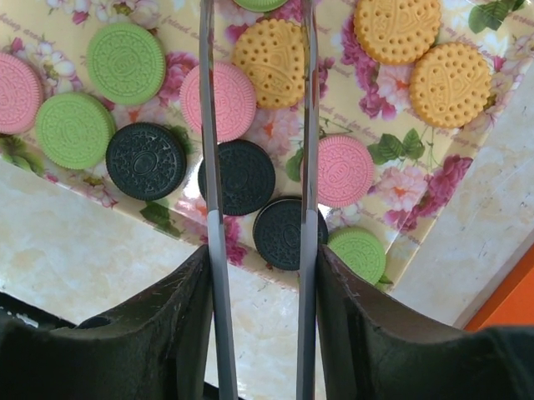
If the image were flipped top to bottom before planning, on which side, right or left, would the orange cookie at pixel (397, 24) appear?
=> right
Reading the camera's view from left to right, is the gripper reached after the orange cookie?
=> no
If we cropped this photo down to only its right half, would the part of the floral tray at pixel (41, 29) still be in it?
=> no
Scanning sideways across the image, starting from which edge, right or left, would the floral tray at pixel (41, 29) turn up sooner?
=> left
